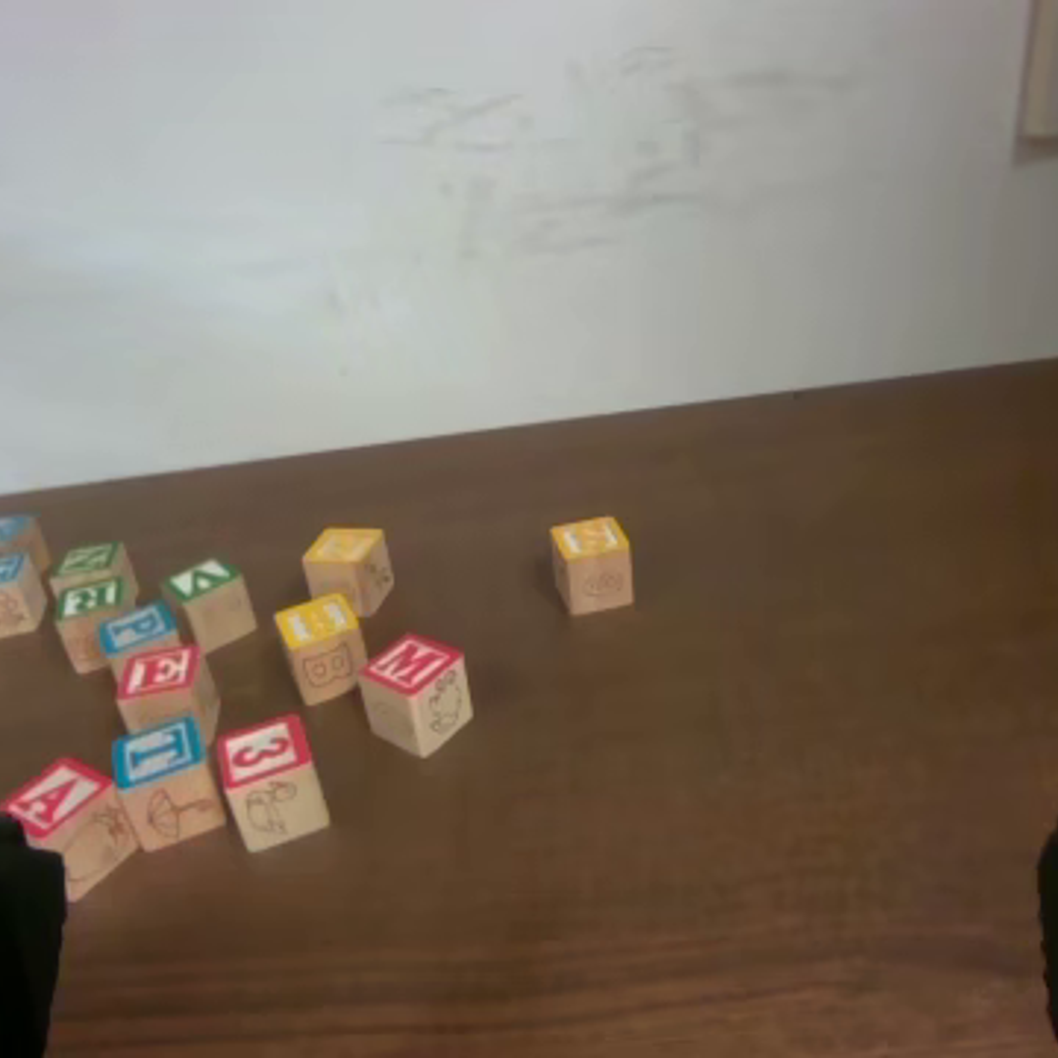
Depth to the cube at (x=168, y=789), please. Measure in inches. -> about 12.9 inches
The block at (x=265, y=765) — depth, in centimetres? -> about 32.7 centimetres
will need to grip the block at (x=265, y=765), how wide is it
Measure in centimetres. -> about 2.9 centimetres
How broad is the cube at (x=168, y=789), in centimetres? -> about 3.0 centimetres
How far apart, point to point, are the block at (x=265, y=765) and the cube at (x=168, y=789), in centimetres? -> about 3.5 centimetres
